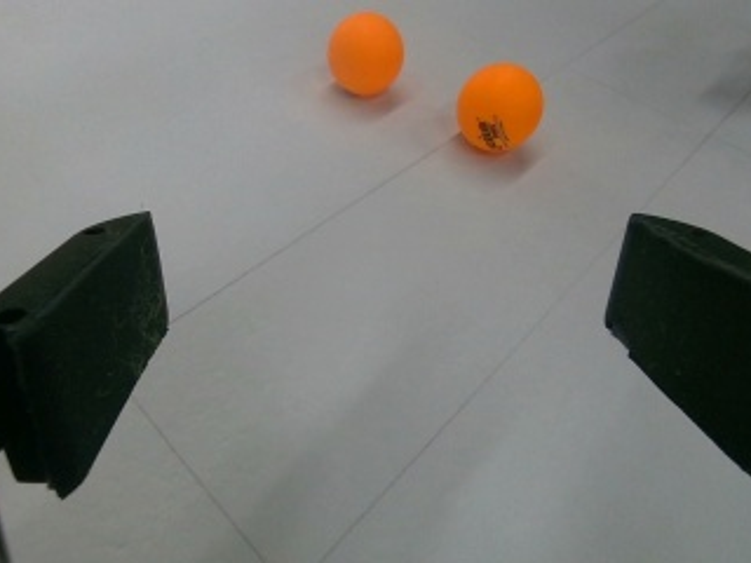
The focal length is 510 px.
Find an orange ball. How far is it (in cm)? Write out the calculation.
Position in the image: (367, 41)
Opposite edges: (329, 53), (402, 53)
Span in the image = 402 - 329 = 73 px
True span ≈ 3.7 cm
Distance = focal length × true span / span in the image = 510 × 3.7 / 73 = 25.8 cm
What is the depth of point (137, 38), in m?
0.298
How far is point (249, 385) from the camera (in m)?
0.167
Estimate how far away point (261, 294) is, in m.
0.190
